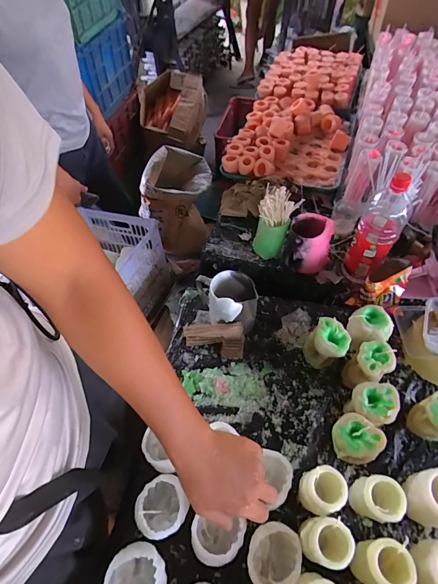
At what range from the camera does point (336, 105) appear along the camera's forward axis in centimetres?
121.1

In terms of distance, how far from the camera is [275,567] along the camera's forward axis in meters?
0.472

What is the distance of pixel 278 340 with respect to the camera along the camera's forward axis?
26.79 inches

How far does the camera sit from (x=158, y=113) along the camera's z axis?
1.685 metres

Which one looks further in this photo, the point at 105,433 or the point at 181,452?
the point at 105,433

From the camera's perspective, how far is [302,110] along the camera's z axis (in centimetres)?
108.3

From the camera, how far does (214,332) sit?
2.113 ft

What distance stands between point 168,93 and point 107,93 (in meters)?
0.397

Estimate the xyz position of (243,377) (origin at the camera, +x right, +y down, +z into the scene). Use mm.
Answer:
(45, 157, 634)

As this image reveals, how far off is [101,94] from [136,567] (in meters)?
1.485

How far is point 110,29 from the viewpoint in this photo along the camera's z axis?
4.227 ft

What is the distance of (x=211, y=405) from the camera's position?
0.612m

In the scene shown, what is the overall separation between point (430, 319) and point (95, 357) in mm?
580

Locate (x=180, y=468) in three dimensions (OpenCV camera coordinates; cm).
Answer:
(-4.4, 20.2, 39.4)

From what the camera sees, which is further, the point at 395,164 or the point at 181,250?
the point at 181,250

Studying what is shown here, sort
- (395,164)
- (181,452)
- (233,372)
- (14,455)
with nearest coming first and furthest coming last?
(14,455)
(181,452)
(233,372)
(395,164)

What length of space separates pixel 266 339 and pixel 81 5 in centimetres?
128.9

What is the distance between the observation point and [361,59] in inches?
58.79

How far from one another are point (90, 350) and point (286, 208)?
1.658 feet

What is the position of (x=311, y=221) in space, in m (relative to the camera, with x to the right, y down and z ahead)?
(0.195, -0.150, 0.727)

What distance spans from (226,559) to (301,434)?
0.220 metres

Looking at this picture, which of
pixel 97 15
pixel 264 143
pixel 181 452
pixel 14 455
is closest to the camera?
pixel 14 455
